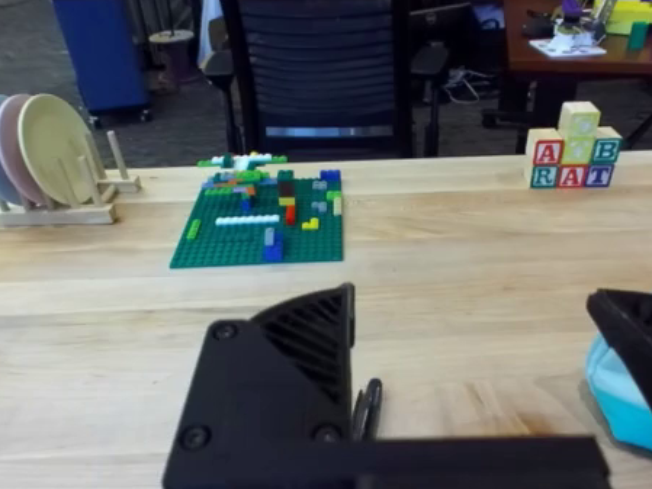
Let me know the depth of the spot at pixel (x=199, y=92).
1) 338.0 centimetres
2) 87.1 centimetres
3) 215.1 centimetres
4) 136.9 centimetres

1

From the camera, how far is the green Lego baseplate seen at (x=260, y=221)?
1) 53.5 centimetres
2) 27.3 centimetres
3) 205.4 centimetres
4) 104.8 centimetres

1

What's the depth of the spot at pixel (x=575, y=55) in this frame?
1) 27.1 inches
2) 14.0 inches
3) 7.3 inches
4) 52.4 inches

4

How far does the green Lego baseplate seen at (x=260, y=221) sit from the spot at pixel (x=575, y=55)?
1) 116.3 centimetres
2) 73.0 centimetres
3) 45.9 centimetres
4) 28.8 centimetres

1

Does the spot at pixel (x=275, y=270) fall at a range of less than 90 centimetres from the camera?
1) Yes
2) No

1

